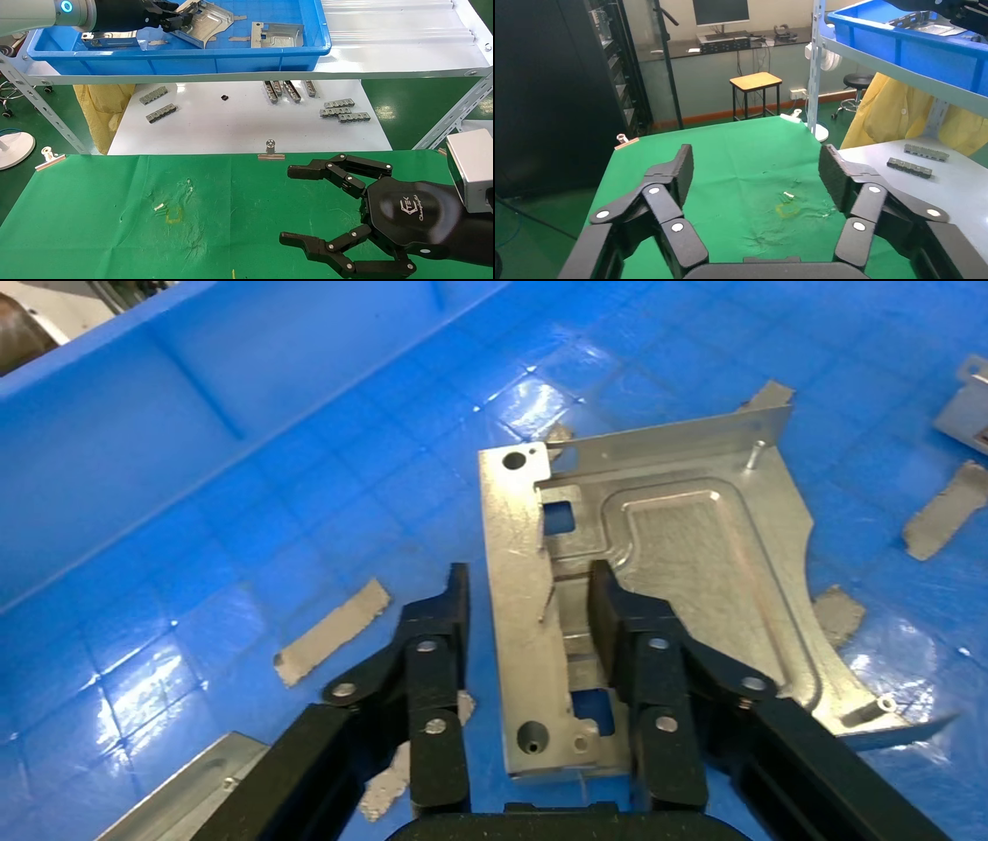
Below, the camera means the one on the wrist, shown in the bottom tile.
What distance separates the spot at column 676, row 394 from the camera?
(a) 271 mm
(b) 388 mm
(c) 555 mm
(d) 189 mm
a

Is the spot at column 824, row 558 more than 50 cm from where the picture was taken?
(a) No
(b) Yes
a

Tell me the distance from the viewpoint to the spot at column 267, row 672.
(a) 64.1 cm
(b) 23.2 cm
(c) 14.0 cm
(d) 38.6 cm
b

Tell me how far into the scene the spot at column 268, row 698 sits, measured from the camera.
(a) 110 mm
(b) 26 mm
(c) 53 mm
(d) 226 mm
d

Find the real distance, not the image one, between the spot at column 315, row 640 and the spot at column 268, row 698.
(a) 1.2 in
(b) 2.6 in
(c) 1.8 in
a

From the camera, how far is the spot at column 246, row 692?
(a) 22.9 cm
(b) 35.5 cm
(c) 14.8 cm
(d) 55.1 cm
a

